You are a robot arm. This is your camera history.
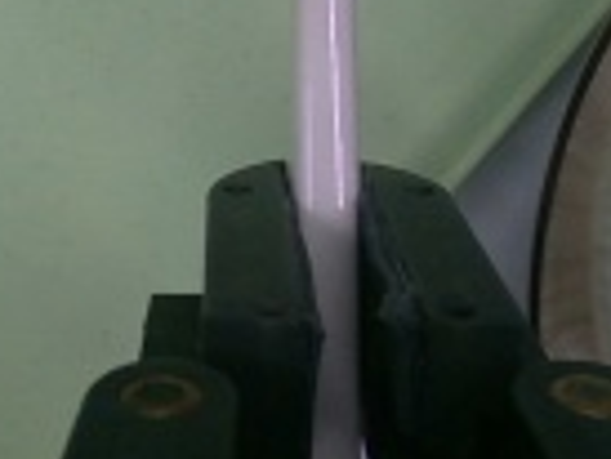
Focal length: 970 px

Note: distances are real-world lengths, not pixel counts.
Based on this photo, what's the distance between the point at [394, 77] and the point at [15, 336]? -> 8.3 cm
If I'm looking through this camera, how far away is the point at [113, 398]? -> 6.9 cm
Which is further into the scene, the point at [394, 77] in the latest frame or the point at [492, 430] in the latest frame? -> The point at [394, 77] in the latest frame
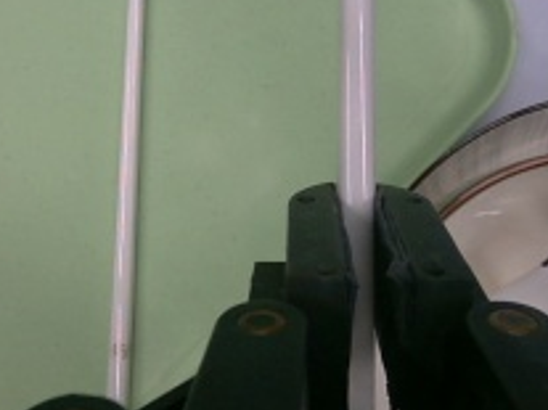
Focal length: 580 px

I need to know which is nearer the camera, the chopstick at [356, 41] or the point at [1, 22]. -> The chopstick at [356, 41]
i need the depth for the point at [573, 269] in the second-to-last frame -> 14.7 cm
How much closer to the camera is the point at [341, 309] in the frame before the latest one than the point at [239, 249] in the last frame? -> 11.2 cm
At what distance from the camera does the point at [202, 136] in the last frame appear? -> 20.5 cm
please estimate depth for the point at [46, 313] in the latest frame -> 20.8 cm
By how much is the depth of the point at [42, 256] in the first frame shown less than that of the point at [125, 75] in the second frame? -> 3.0 cm
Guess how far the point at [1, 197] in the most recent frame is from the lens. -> 20.7 cm
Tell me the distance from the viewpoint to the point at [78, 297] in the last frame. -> 20.8 cm
